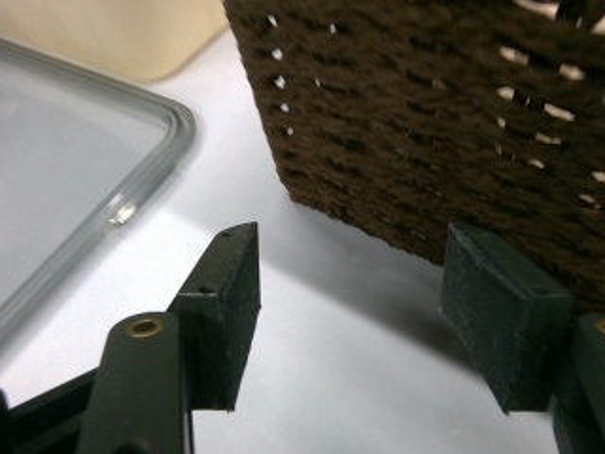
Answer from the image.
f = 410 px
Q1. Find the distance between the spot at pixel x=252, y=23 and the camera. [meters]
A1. 0.117 m

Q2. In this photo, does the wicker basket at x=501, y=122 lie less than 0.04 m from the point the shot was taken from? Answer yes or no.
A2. no

